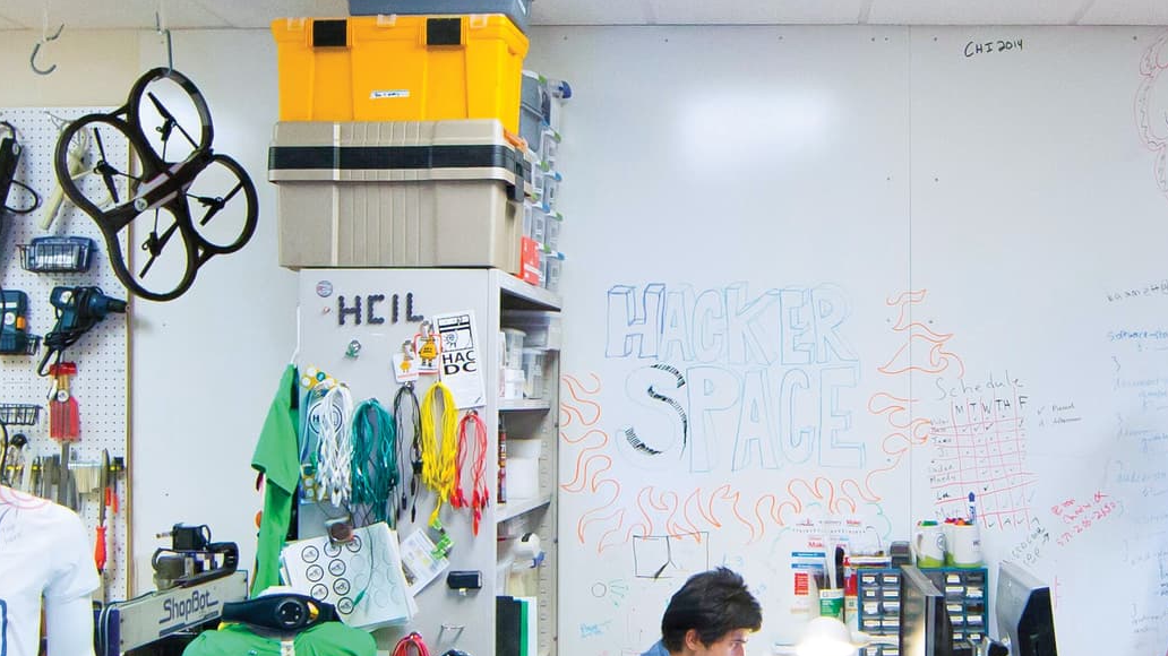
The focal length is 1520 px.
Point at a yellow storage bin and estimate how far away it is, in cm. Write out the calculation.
Pixel: (398, 68)
Edge pixels: (276, 68), (521, 68)
Size in pixels = 521 - 276 = 245 px
Real size ≈ 56.8 cm
Depth = focal length × real size / size in pixels = 1520 × 56.8 / 245 = 352.4 cm
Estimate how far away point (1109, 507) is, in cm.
434.5
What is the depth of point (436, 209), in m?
3.56
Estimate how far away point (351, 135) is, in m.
3.55
